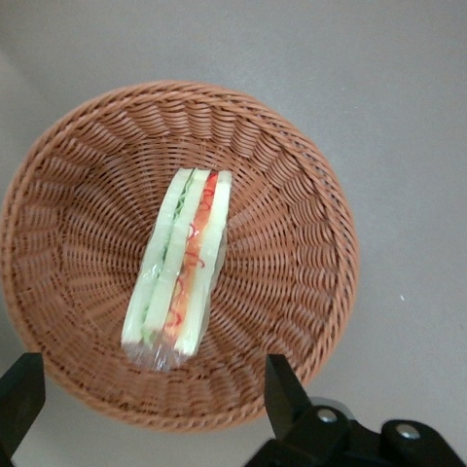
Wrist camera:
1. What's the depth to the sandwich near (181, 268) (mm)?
257 mm.
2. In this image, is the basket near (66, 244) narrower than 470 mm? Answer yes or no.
Yes.
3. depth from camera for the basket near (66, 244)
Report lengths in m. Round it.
0.35 m.
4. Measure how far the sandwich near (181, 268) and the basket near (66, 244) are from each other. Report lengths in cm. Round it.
14 cm.
